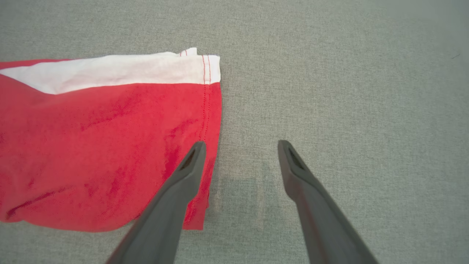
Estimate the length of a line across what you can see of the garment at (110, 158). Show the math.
Physical size ≈ 15.7 cm
Edges: (108, 55), (112, 229)
Apparent size = √((112 − 108)² + (229 − 55)²) = 174 px
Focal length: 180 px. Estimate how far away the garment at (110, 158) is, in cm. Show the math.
Distance from the camera = focal length × physical size ÷ apparent size = 180 × 15.7 ÷ 174 = 16.2 cm
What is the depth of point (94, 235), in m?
0.154
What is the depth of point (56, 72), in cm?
16.9
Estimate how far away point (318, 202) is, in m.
0.069
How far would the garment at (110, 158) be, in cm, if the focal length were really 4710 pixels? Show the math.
Distance from the camera = focal length × physical size ÷ apparent size = 4710 × 15.7 ÷ 174 = 425.0 cm
